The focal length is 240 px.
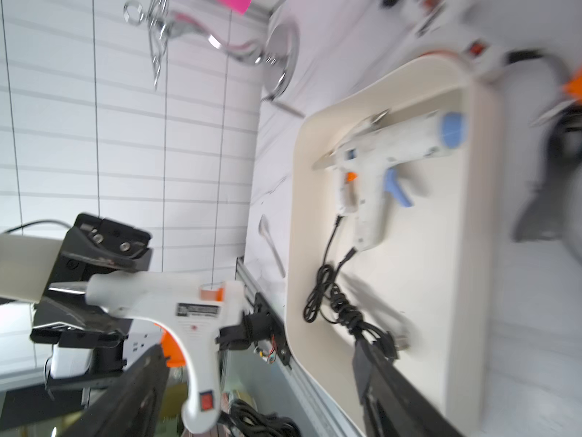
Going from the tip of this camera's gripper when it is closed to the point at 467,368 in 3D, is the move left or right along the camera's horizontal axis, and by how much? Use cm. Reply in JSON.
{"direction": "right", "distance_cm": 16.6}

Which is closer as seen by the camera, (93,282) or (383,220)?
(93,282)

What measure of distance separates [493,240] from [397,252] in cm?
9.9

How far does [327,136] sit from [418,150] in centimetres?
17.0

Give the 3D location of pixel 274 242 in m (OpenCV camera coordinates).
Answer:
(-0.047, 0.059, 0.645)

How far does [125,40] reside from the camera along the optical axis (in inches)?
22.74

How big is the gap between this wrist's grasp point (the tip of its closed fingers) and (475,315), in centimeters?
23.1

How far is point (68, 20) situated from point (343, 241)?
77.7 centimetres

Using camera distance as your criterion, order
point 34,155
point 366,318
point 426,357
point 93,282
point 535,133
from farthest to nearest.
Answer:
point 34,155, point 366,318, point 426,357, point 535,133, point 93,282

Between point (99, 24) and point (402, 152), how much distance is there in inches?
29.35

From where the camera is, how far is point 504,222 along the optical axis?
0.24m

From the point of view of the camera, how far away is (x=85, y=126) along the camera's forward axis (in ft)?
1.89

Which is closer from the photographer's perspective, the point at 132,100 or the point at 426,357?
the point at 426,357

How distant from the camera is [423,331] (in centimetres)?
30.5

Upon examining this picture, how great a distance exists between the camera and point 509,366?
9.47 inches

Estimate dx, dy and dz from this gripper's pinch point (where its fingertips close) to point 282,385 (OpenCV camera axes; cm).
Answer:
(-1.3, 32.2, 49.3)

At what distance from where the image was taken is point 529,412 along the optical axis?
229 millimetres

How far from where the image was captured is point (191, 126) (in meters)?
0.70

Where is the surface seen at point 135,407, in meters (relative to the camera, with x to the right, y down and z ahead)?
(-0.047, 0.053, 0.069)

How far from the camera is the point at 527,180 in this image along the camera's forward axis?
9.17 inches

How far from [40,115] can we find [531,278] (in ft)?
2.97

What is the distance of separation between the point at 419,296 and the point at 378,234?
0.272ft

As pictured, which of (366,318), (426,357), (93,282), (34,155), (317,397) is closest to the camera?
(93,282)

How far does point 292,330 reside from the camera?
433mm

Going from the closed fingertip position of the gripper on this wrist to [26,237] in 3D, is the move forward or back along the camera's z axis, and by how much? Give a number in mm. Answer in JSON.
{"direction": "forward", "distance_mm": 53}

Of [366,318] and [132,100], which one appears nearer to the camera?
[366,318]

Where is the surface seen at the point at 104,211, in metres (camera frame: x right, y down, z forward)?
(-0.528, -0.020, 0.636)
